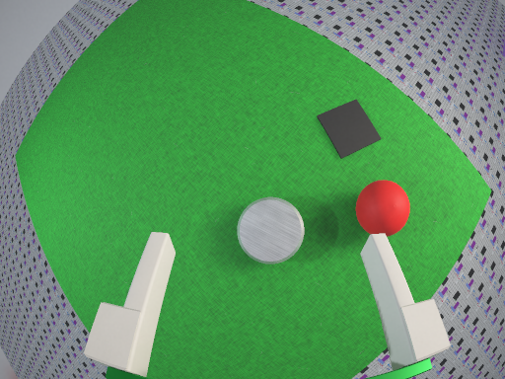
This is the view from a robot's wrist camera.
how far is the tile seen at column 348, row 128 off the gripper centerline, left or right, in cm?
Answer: Right: 13.0 cm.
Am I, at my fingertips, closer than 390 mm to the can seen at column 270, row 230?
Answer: Yes.
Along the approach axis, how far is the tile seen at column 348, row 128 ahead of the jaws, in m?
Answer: Approx. 0.231 m.
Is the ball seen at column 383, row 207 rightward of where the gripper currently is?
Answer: Yes.
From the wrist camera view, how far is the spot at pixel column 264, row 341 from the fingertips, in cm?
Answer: Approx. 25.8 cm.
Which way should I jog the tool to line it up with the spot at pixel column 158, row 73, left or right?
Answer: Left.
